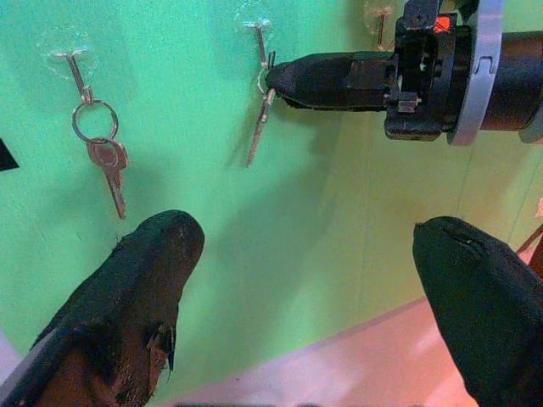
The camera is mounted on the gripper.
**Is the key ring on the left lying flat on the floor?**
No, it is hanging from a hook.

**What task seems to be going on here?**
A robot gripper seems to be taking a key off a hook or hanging one on it.

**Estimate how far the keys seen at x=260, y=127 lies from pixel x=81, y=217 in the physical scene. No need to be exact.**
about 12 cm

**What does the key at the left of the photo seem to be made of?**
Metal.

